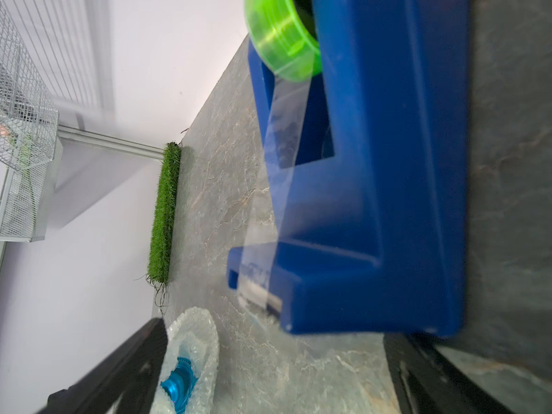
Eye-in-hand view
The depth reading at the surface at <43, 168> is fifty-seven centimetres.
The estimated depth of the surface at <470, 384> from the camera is six centimetres.
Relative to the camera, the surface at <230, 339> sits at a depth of twenty-two centimetres.
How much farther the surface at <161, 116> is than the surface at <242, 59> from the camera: twenty-nine centimetres.
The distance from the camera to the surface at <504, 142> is seven centimetres.
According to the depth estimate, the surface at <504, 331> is seven centimetres from the camera.
